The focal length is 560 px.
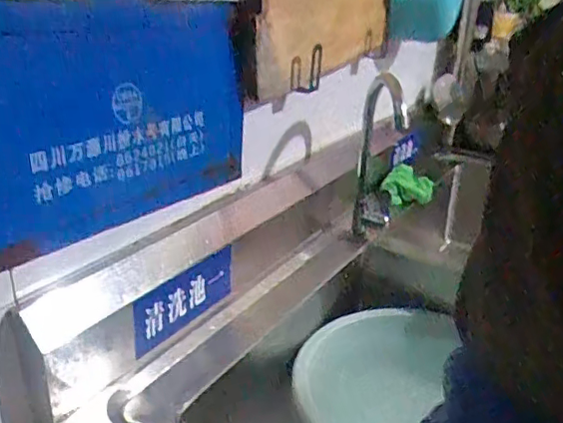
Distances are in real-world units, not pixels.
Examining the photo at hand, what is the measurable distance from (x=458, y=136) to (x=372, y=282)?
59.4cm

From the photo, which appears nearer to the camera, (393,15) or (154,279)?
(154,279)

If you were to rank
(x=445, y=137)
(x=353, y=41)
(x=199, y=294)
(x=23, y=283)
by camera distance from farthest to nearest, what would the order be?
(x=445, y=137)
(x=353, y=41)
(x=199, y=294)
(x=23, y=283)

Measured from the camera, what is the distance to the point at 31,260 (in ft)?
1.78

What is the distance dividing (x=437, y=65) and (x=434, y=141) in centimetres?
17.9

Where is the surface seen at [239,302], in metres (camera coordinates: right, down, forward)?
(-0.059, 0.127, 0.785)

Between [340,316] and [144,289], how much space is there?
36.5cm

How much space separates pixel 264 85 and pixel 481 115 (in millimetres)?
845

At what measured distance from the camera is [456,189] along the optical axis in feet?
4.51

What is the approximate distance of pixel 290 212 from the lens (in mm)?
886

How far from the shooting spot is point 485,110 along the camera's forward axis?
1.43m

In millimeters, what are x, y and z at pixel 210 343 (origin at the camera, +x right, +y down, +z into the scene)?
(-89, 165, 703)

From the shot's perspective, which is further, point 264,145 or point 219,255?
point 264,145

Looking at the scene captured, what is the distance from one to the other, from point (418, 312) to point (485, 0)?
853 mm

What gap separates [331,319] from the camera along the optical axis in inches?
34.57

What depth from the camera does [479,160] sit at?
141.9cm

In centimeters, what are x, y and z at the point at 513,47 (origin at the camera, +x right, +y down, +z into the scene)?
(60.3, -42.7, 146.4)

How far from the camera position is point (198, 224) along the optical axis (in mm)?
714

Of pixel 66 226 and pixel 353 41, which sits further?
pixel 353 41

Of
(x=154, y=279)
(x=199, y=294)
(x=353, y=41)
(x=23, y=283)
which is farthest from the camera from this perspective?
(x=353, y=41)

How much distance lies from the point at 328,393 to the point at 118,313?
1.224 feet

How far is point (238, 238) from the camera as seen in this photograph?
76.1cm

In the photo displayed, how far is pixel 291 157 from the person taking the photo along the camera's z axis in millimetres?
913
